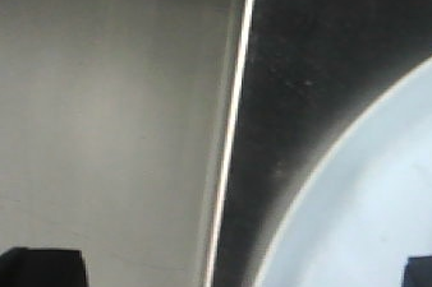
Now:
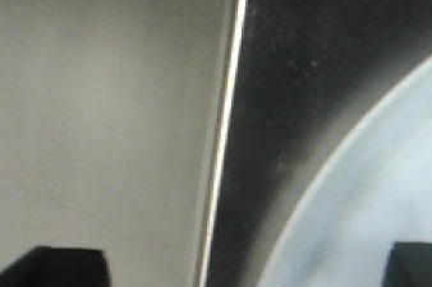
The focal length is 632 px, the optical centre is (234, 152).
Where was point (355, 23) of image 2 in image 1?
[344, 48]
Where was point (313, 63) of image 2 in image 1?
[308, 82]
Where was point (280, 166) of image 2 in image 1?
[279, 172]
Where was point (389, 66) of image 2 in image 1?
[373, 85]
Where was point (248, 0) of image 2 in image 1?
[251, 29]
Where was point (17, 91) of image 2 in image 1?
[23, 117]
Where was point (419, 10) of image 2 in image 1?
[399, 37]
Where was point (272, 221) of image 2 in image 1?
[272, 221]
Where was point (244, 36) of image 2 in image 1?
[247, 59]
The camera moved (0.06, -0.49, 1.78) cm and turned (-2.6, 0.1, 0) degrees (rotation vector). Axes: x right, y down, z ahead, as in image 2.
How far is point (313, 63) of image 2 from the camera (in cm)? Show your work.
Match in image 1: (308, 82)
Lens distortion: small
Corrected for the turn = (308, 82) rotated by (2.6, -0.1, 0) degrees = (307, 53)
Parallax in y = 53 - 63 = -10 px
Pixels from centre = 53 - 152 = -99 px
Depth = (focal length · move down - pixels from centre · move ahead) / parallax = (632 · (-0.49) - (-99) · 1.78) / (-10) = (-309.68 - (-176.22)) / (-10) = -133.46 / (-10) = 13.3 cm
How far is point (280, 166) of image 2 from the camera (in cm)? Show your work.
Match in image 1: (279, 172)
Lens distortion: small
Corrected for the turn = (279, 172) rotated by (2.6, -0.1, 0) degrees = (278, 143)
Parallax in y = 143 - 166 = -23 px
Pixels from centre = 143 - 152 = -9 px
Depth = (focal length · move down - pixels from centre · move ahead) / parallax = (632 · (-0.49) - (-9) · 1.78) / (-23) = (-309.68 - (-16.02)) / (-23) = -293.66 / (-23) = 12.8 cm
